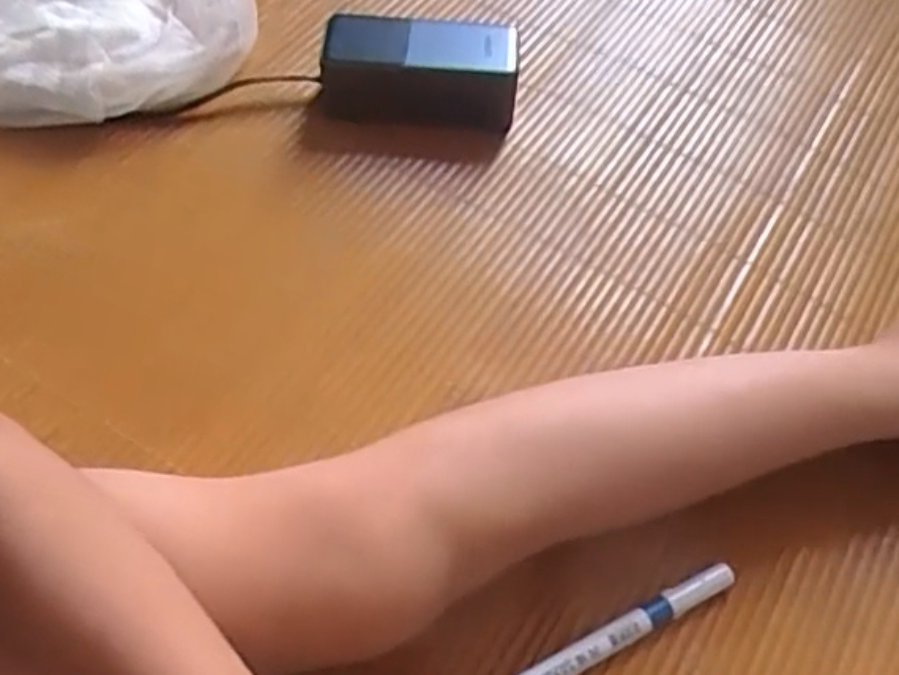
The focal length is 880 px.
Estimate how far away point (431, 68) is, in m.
0.59
